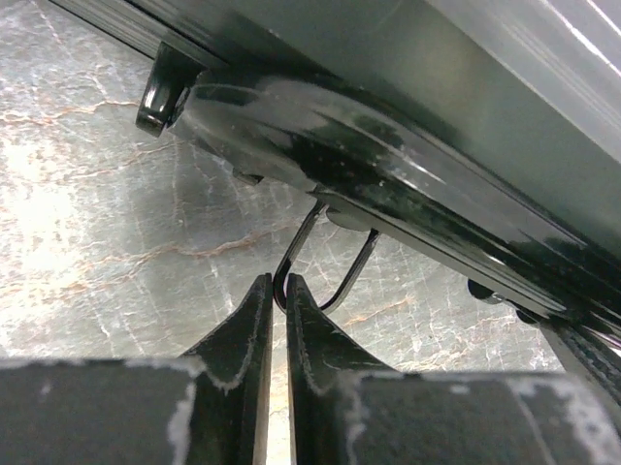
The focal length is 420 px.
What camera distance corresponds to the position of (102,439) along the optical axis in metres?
0.029

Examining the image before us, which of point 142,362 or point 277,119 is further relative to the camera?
point 277,119

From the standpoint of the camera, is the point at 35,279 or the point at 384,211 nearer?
the point at 384,211

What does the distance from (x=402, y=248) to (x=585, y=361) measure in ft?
0.320

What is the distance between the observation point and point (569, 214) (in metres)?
0.085

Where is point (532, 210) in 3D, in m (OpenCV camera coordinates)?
(0.043, -0.004, 0.083)

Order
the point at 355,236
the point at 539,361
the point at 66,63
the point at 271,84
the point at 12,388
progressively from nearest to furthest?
1. the point at 12,388
2. the point at 271,84
3. the point at 66,63
4. the point at 355,236
5. the point at 539,361

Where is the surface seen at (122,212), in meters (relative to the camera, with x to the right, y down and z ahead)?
(-0.064, -0.007, 0.138)

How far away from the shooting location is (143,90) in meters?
0.133

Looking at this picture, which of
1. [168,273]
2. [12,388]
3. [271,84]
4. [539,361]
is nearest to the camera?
[12,388]

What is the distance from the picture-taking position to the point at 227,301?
159mm

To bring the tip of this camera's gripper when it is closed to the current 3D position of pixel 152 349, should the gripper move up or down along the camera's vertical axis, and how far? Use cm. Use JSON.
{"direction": "down", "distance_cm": 2.4}

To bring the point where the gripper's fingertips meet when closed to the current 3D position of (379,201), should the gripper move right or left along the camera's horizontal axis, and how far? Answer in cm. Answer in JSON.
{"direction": "right", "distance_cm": 2.4}

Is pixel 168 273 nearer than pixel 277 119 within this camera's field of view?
No

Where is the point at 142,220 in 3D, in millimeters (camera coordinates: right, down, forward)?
(-58, -4, 141)

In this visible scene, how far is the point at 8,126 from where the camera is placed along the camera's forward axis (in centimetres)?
12.1

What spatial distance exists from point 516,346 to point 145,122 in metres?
0.209

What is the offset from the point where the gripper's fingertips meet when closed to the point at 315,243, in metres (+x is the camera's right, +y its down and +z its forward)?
(0.013, -0.015, 0.018)

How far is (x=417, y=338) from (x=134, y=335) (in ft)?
0.406

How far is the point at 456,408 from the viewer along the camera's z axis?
0.105 ft

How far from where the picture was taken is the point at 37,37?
119mm

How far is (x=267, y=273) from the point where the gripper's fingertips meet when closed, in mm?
7

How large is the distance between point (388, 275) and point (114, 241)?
0.111 m

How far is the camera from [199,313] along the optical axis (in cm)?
15.5

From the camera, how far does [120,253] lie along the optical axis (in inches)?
5.53

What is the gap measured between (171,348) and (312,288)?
0.060 metres
